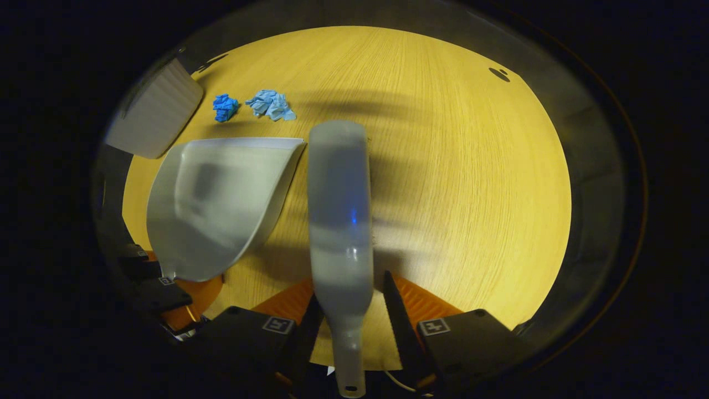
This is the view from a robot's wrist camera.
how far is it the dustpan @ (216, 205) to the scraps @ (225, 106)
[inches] 5.1 in
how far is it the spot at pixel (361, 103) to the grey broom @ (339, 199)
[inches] 4.8 in
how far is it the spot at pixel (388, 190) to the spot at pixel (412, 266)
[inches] 2.8 in
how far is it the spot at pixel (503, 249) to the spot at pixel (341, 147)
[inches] 7.1 in
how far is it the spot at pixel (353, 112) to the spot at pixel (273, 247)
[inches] 6.2 in
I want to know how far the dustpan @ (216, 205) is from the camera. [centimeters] 14.2 cm
